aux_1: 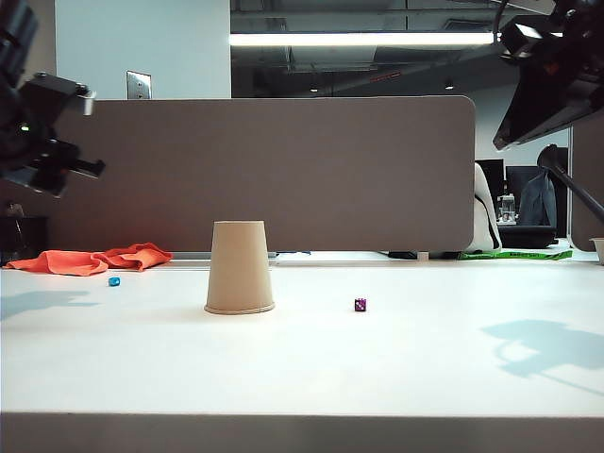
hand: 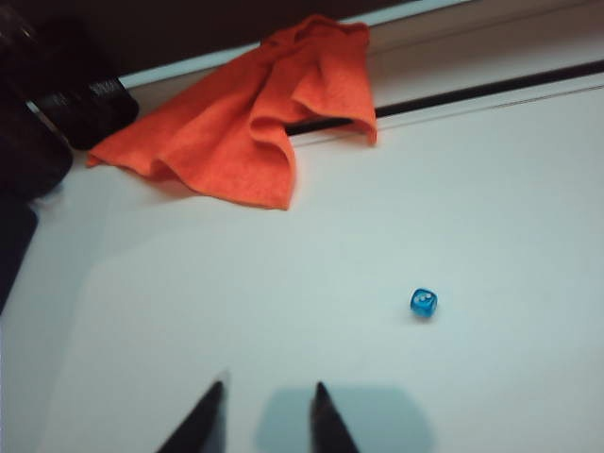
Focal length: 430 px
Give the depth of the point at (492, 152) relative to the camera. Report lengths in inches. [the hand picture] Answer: around 11.5 in
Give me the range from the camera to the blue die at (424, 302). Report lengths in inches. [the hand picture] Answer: around 9.1 in
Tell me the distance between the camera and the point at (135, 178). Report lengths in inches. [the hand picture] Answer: around 15.3 in
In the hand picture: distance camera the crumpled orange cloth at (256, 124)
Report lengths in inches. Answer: around 13.9 in
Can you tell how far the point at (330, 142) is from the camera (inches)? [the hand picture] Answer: around 13.6 in
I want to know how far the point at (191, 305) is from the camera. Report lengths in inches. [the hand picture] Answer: around 11.3 in
